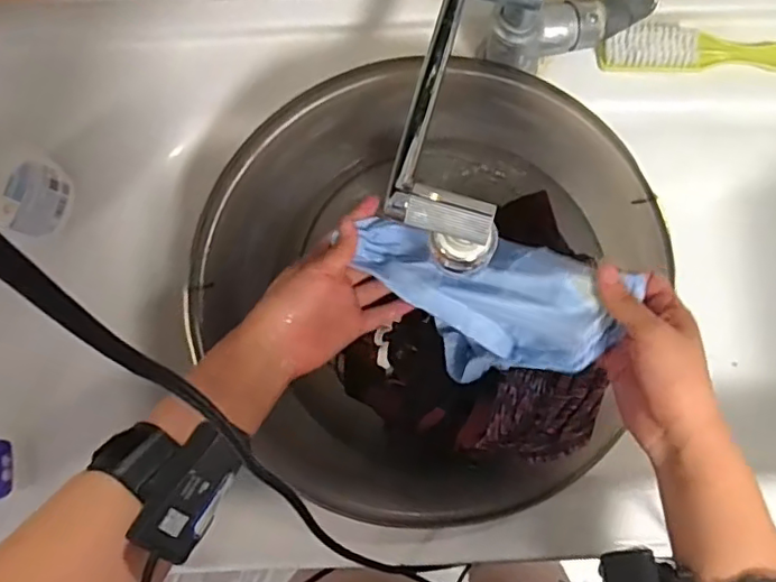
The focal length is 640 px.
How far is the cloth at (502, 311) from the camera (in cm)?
51.0
